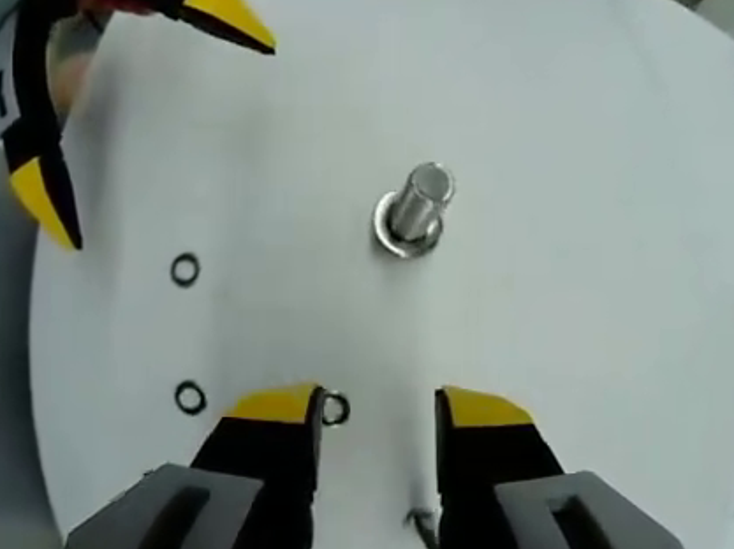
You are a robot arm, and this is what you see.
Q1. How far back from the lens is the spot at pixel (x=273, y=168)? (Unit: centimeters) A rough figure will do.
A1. about 20 centimeters

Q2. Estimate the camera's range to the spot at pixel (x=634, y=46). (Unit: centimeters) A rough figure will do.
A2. about 26 centimeters

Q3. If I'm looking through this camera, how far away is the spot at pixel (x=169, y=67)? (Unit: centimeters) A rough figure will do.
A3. about 21 centimeters

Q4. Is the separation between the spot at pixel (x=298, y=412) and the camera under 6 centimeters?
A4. no

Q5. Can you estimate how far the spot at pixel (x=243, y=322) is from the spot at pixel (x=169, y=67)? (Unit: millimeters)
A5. about 190 millimeters

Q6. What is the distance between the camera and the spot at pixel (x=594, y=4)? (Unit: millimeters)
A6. about 270 millimeters

